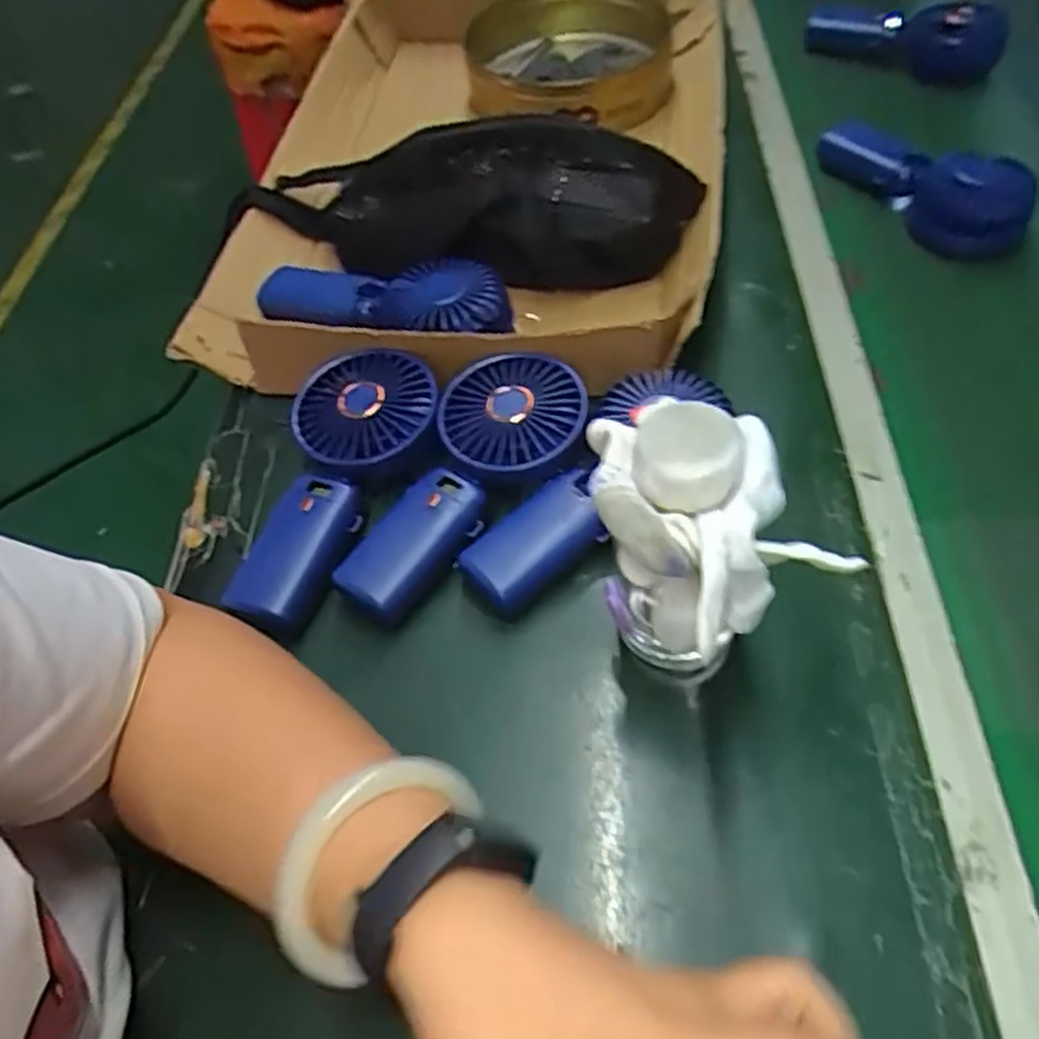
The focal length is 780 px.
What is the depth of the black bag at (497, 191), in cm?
56.7
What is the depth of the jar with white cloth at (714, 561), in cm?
35.0
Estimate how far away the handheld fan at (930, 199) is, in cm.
63.9
